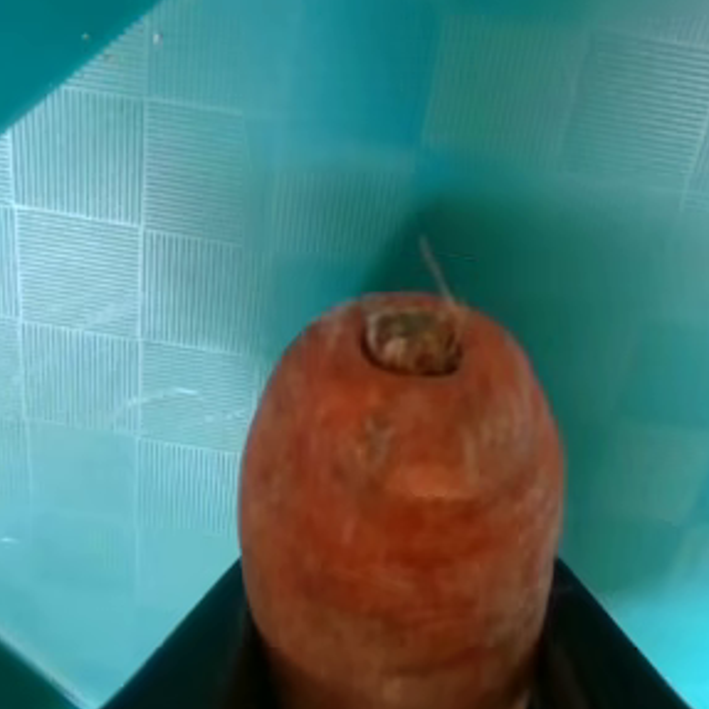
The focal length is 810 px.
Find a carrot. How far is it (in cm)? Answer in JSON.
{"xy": [403, 465], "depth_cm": 6.6}
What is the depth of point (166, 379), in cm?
8.7
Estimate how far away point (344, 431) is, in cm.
6.7
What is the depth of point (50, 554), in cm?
9.9
